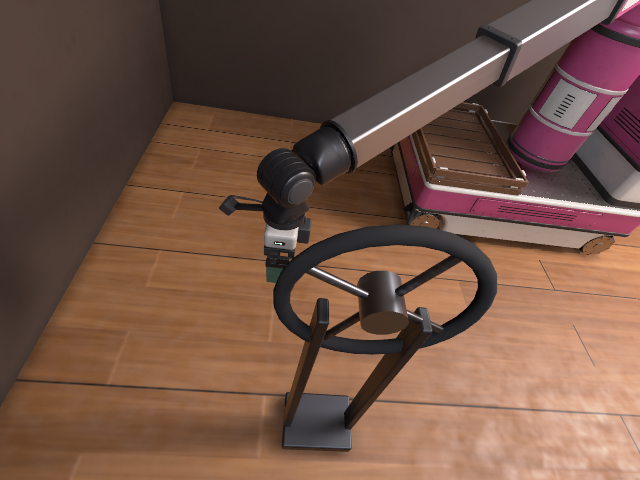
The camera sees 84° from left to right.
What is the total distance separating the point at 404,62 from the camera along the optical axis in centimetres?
157.1

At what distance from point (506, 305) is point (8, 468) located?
4.491ft

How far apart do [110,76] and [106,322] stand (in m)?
0.74

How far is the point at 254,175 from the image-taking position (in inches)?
56.79

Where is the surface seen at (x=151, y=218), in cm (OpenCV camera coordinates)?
(-56.8, -7.2, 120.7)

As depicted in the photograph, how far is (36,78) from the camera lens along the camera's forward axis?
0.78m

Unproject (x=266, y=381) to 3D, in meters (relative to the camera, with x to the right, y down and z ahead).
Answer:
(-0.137, 0.361, 0.913)

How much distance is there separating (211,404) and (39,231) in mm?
580

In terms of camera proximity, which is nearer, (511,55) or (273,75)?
(511,55)

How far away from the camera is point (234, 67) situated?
62.49 inches

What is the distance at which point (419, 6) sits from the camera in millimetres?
1412

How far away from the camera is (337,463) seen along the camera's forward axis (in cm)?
81.8

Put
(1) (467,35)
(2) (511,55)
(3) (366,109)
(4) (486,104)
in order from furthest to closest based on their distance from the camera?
1. (4) (486,104)
2. (1) (467,35)
3. (2) (511,55)
4. (3) (366,109)

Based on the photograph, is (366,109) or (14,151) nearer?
(366,109)

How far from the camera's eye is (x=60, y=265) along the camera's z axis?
94.7 cm

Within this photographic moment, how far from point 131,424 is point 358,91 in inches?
60.16

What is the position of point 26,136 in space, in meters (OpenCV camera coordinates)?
(-0.633, -0.223, 0.772)

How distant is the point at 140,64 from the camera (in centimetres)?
129.9

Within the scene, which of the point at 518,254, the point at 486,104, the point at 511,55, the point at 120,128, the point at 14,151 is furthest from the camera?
the point at 486,104

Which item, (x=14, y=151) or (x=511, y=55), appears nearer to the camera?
(x=511, y=55)

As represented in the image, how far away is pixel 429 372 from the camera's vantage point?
39.49 inches

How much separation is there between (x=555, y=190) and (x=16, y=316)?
162.7cm

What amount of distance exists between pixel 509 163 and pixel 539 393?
2.468 feet
